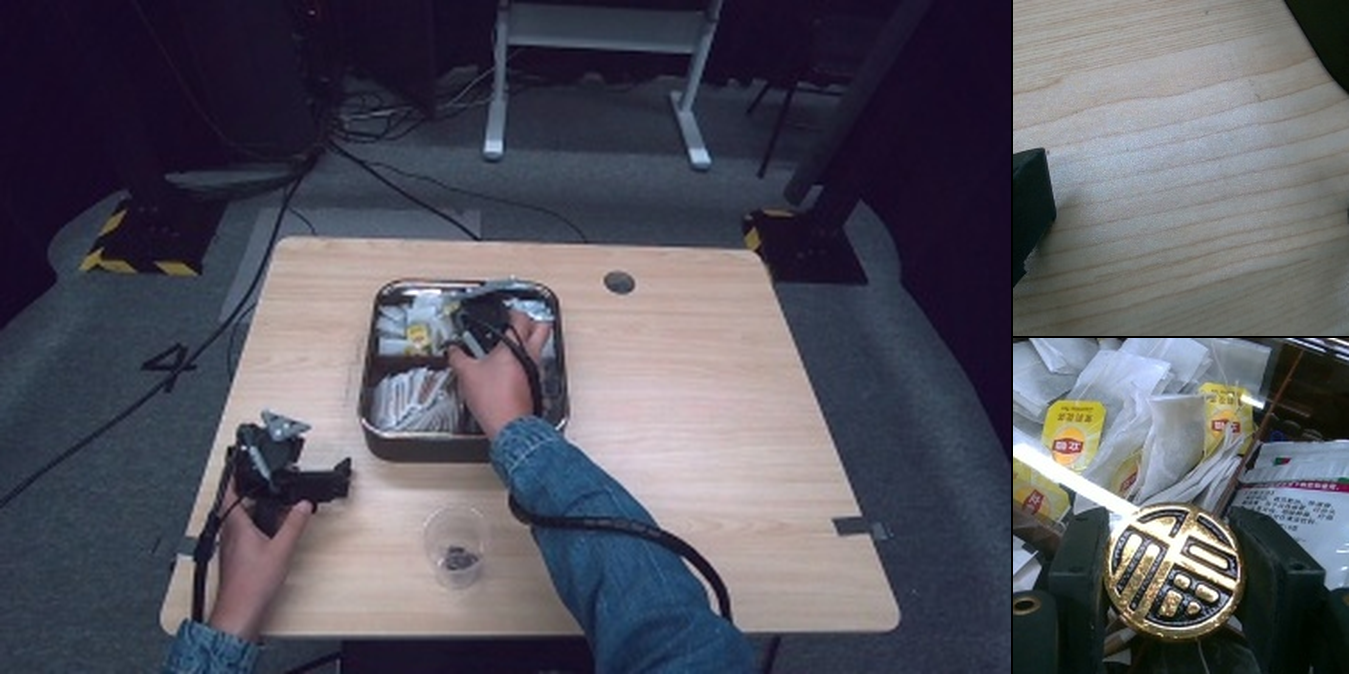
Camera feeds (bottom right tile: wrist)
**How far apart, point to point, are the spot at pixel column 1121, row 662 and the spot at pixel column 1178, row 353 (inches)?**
Roughly 5.1 inches.

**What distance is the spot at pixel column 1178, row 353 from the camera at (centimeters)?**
About 17.2 centimeters from the camera.

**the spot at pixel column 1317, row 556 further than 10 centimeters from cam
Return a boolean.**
True

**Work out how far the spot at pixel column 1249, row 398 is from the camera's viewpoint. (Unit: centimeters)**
Roughly 17.8 centimeters.

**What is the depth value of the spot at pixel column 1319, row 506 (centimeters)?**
It's 15.3 centimeters away.

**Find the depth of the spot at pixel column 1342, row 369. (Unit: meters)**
Its depth is about 0.174 meters.

